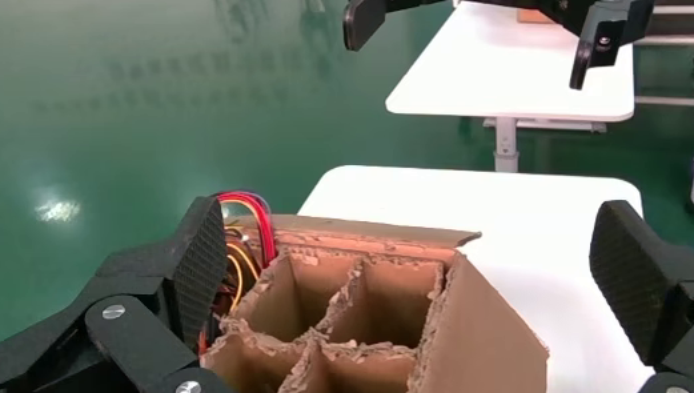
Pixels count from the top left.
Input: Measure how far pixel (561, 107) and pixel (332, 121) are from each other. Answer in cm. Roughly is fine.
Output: 164 centimeters.
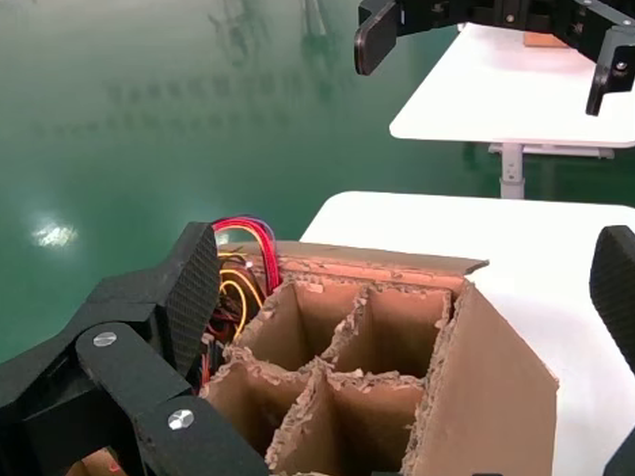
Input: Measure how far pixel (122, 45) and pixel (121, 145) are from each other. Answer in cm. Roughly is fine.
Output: 183 centimeters.
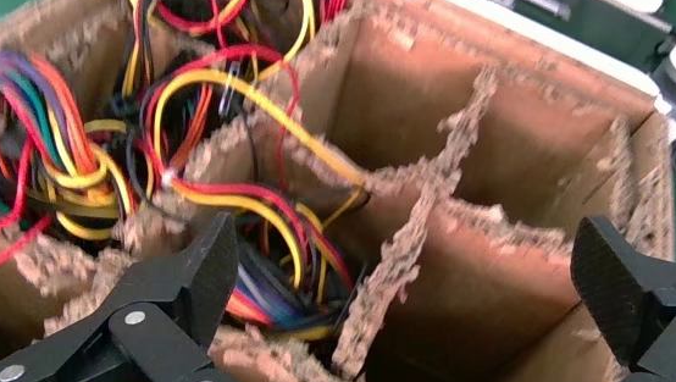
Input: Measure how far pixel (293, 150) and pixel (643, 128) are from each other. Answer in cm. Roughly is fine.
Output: 18 centimeters.
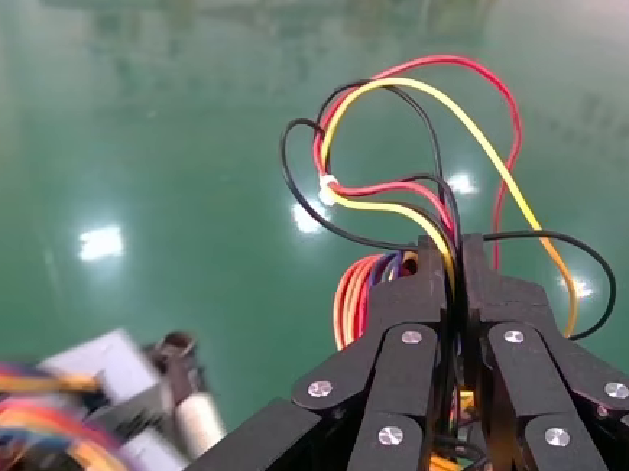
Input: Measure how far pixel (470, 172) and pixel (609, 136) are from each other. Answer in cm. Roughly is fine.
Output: 108 centimeters.
